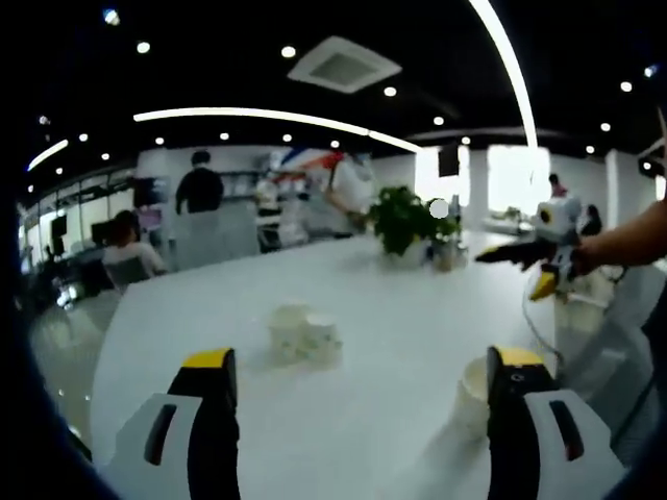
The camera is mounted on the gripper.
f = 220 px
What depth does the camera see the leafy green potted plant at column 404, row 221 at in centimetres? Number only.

73.0

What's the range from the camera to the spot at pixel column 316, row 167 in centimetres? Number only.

558.4

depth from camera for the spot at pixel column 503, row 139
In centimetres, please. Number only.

399.3

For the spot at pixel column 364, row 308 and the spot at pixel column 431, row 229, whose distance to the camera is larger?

spot at pixel column 431, row 229

